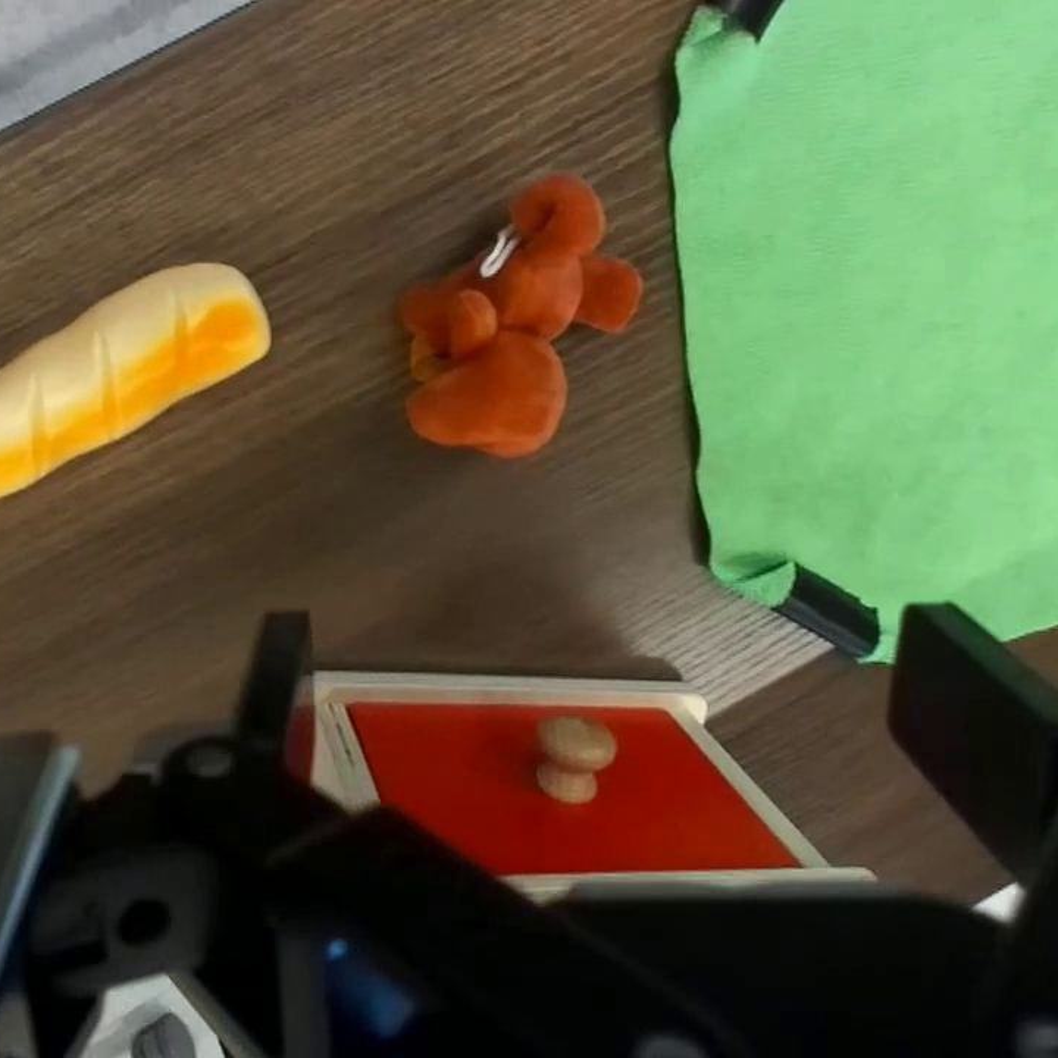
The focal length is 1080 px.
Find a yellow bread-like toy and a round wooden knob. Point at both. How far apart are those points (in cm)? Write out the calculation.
Yellow bread-like toy: at (97, 382), depth ≈ 28.1 cm
Round wooden knob: at (575, 757), depth ≈ 31.0 cm
Gap across the image ≈ 16.5 cm
Depth gap = 31.0 − 28.1 = 2.9 cm
Total distance = √(gap across the image² + depth gap²) = √(16.5² + 2.9²) = 16.8 cm
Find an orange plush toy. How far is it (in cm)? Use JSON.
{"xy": [500, 347], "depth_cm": 29.6}
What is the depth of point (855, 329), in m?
0.352
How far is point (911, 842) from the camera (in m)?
0.442
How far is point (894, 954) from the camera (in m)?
0.088
